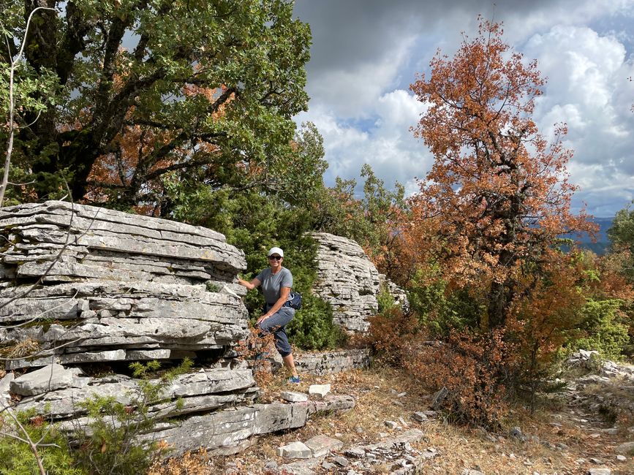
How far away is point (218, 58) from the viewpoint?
9852 mm

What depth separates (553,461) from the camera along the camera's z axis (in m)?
7.33

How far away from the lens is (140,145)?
1469 centimetres

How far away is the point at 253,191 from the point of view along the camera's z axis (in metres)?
12.3

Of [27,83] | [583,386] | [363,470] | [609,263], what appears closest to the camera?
[363,470]

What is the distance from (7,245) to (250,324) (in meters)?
4.20

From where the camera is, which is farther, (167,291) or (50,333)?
(167,291)

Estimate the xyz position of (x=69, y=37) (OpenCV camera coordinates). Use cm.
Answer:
(-624, -504, 1009)

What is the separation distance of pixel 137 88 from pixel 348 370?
8777mm

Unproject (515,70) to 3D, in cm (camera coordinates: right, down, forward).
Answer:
(497, -419, 1005)

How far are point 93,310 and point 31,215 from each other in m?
1.71

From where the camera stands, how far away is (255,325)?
739cm

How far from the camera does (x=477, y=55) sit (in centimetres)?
1002

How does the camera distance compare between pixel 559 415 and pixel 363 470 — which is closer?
pixel 363 470

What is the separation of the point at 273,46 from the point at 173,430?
33.1 ft

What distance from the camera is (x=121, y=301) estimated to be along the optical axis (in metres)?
5.16

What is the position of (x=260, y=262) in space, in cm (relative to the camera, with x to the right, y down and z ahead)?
(-143, 64, 1015)

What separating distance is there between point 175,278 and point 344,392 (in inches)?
176

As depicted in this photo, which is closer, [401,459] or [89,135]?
[401,459]

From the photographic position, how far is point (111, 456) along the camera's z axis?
3965 millimetres

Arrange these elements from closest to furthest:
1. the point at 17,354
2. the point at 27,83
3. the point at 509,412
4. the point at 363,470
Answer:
the point at 17,354 → the point at 363,470 → the point at 27,83 → the point at 509,412

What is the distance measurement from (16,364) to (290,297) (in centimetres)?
427

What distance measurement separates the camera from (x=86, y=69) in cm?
920
